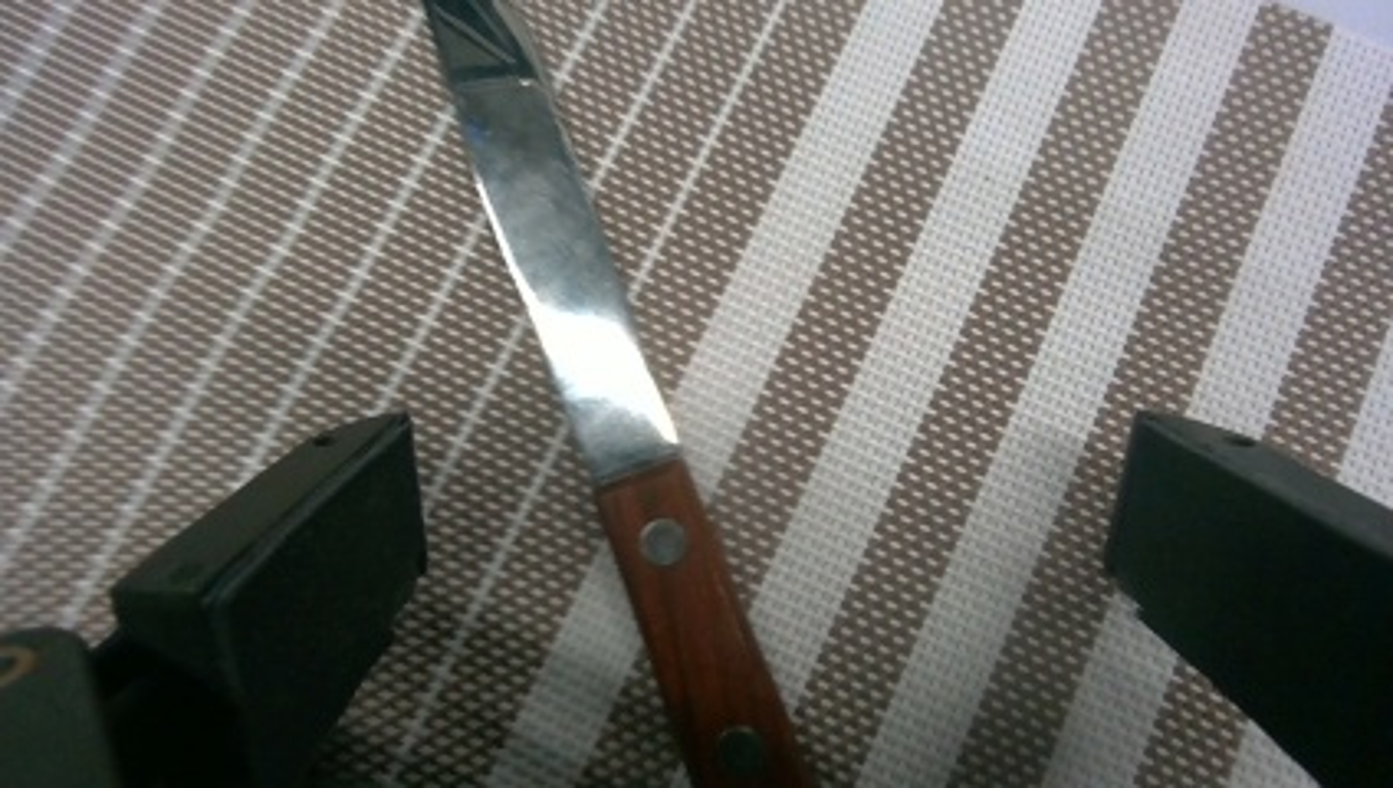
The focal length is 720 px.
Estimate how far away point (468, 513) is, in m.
0.101
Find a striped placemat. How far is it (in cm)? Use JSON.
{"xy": [993, 221], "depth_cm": 10.8}
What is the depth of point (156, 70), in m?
0.111
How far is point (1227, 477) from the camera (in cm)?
7.0
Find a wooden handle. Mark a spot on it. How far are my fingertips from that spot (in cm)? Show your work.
Where the fingertips would meet: at (751, 435), depth: about 11.2 cm
Wooden handle: at (727, 714), depth: about 9.5 cm
Forward = object depth - fingertip depth = 9.5 - 11.2 = -1.7 cm
Right of the fingertips: about -0.5 cm
Down from the fingertips: about 3.6 cm
Straight-line distance = sqrt(forward^2 + right^2 + down^2) = sqrt((-1.7)^2 + (-0.5)^2 + 3.6^2) = 4.0 cm
